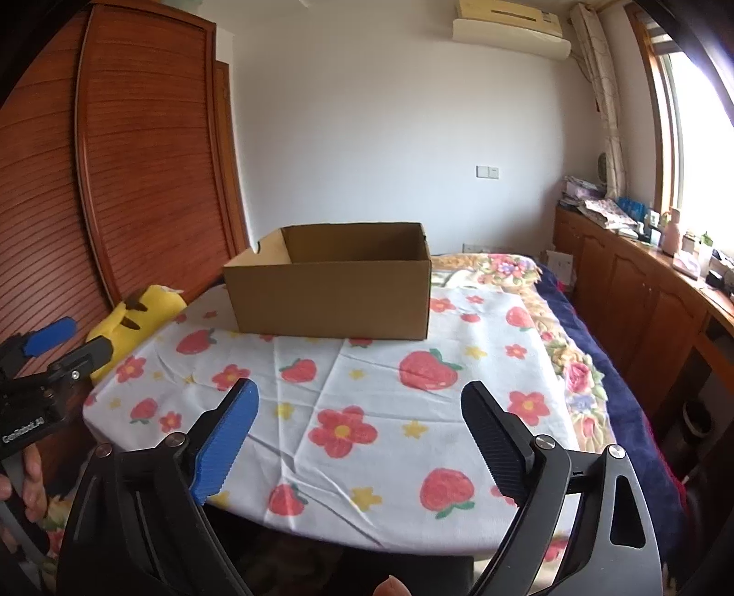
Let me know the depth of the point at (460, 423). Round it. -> 0.27m
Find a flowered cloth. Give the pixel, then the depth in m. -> (367, 390), 0.33m
